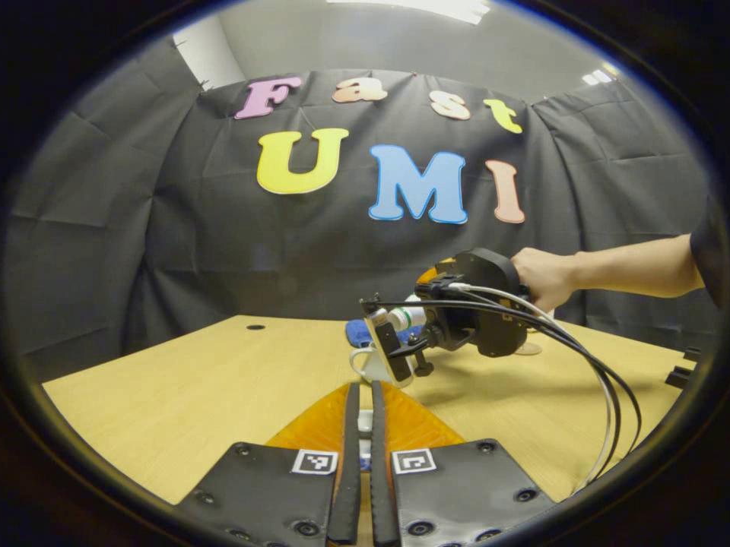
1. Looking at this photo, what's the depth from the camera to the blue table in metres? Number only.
not in view
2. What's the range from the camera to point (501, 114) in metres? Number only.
0.806
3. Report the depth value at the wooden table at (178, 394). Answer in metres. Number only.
0.240
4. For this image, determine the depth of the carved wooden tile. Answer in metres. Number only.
not visible
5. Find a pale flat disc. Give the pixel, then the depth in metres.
(528, 349), 0.450 meters
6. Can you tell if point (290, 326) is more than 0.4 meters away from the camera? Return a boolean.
true
